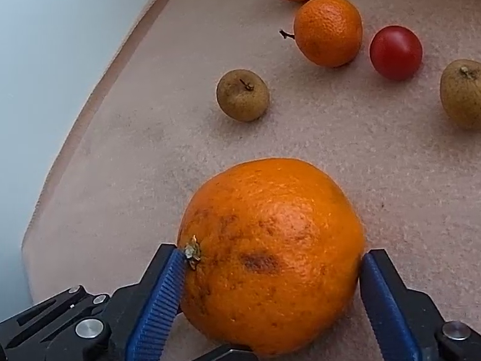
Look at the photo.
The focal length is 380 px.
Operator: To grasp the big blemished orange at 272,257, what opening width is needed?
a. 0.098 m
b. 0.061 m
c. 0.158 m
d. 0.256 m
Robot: b. 0.061 m
